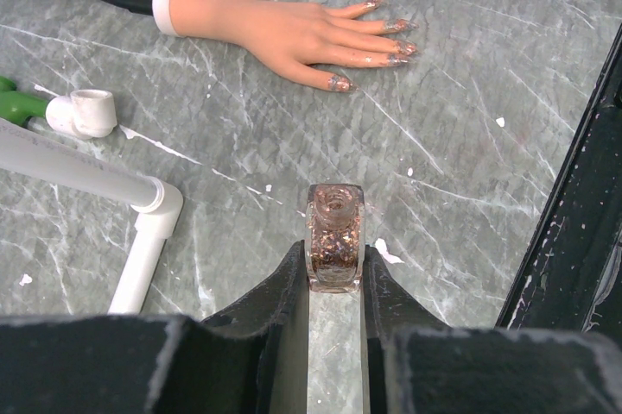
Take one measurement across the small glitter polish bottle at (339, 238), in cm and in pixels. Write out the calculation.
Physical span ≈ 1.8 cm
Edge pixels: (307, 238), (364, 238)
Span in pixels = 364 − 307 = 57 px
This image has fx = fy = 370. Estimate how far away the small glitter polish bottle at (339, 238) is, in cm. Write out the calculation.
Distance from the camera = focal length × physical span / span in pixels = 370 × 1.8 / 57 = 11.7 cm
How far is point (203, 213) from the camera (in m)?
0.37
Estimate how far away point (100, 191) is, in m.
0.27
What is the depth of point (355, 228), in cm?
11.9
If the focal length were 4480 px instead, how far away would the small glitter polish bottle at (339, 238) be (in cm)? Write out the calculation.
Distance from the camera = focal length × physical span / span in pixels = 4480 × 1.8 / 57 = 141.5 cm
